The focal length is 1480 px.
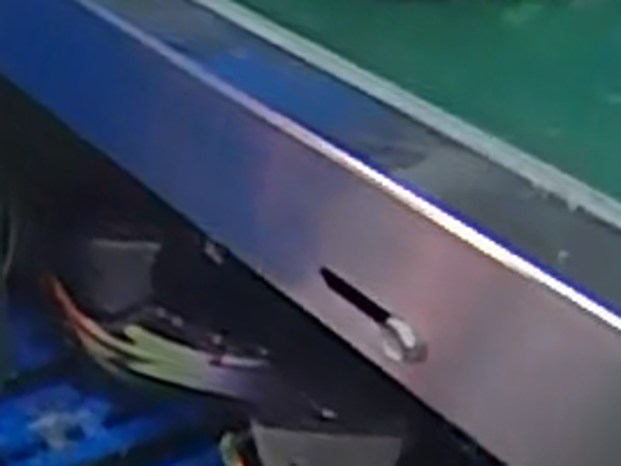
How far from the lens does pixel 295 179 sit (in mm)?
540

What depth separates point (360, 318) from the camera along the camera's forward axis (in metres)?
0.53

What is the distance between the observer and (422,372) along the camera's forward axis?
499 millimetres

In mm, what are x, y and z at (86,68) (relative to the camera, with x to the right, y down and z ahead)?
(-106, -78, 694)

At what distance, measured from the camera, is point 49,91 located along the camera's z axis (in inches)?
29.32

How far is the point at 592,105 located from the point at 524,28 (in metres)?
0.10

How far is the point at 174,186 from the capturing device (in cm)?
64.1

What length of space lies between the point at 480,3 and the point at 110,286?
481 mm

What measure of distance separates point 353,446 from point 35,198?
1.161ft

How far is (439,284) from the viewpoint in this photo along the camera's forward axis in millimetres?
476

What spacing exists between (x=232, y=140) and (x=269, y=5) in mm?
101

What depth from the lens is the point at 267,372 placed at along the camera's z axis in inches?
40.02

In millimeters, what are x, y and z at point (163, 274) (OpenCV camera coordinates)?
(-103, 29, 1026)

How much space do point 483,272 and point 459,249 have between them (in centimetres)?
1.1

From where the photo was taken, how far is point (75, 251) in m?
1.06

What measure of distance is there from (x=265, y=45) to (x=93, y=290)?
49.0cm

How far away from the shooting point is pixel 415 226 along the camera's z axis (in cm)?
47.7

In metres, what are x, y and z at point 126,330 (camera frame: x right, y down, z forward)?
(-0.133, 0.070, 1.060)
